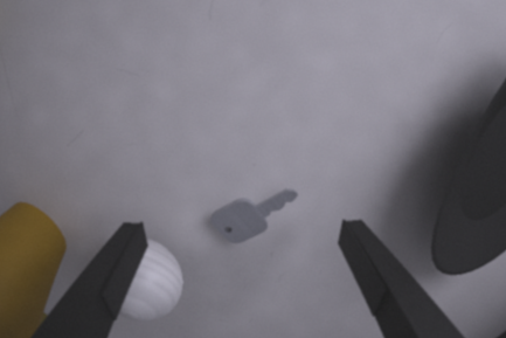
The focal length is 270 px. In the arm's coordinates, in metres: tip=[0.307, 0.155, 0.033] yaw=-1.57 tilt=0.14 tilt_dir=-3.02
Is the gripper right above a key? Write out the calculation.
Key: at (248, 215)
Spot straight below the gripper: (241, 207)
Gap right in the picture ≈ 0.003 m
Gap up in the picture ≈ -0.004 m
Picture right, in the arm's axes = (cos(yaw), sin(yaw)) = (cos(-1.57), sin(-1.57)) = (0.001, -1.000)
Picture up, in the arm's axes = (-sin(yaw), cos(yaw)) = (1.000, 0.001)
Move = gap right * picture right + gap up * picture up = 0.003 * (0.001, -1.000) + (-0.004) * (1.000, 0.001) = (-0.004, -0.003) m
Goal = tip + move = (0.307, 0.155) + (-0.004, -0.003) = (0.303, 0.152) m
Distance to move = sqrt((-0.004)^2 + (-0.003)^2) = 0.005 m
Lined up (within 0.02 m)? 0.005 < 0.02, so yes
